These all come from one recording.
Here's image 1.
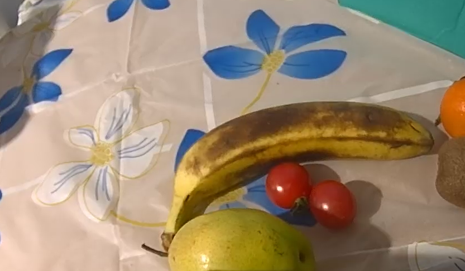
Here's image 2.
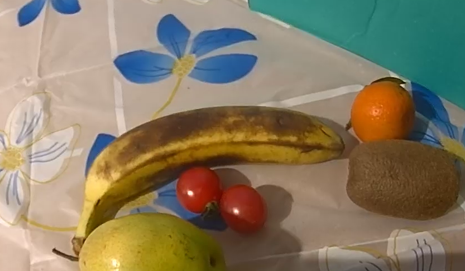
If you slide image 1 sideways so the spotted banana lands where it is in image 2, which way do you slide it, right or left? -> Left.
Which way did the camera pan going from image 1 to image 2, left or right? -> Right.
